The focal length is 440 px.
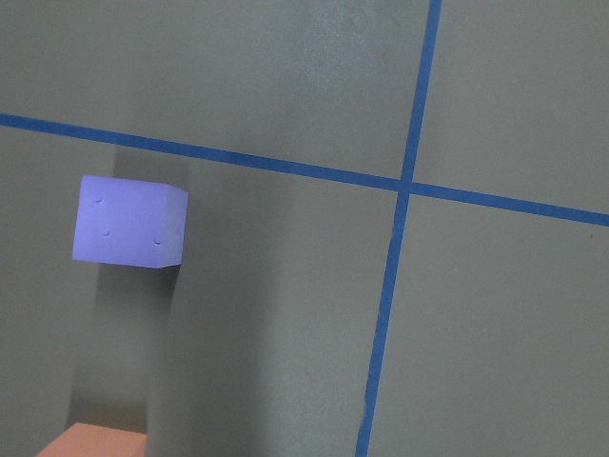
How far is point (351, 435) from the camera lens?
0.37m

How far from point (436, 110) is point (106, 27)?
0.29m

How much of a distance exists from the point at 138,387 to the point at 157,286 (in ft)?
0.28

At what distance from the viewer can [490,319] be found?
371 millimetres

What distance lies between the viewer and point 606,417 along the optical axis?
0.37 meters

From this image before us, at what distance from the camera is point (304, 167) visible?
0.37 meters

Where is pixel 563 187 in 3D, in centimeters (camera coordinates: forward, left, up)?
(37.5, -22.1, 3.4)

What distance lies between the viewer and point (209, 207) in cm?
37.0

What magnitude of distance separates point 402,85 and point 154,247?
0.24 m

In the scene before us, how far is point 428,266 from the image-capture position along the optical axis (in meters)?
0.37

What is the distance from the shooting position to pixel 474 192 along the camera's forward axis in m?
0.37

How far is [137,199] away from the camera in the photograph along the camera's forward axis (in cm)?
30.9

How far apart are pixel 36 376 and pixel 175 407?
0.12 metres

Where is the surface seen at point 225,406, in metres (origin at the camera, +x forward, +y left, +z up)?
(0.367, 0.067, -0.150)

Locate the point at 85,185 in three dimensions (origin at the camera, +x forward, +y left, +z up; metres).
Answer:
(0.309, 0.155, 0.029)

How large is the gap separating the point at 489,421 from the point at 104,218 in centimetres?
34.7

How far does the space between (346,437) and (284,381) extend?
0.230 ft

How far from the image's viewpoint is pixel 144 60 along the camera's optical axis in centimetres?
37.2
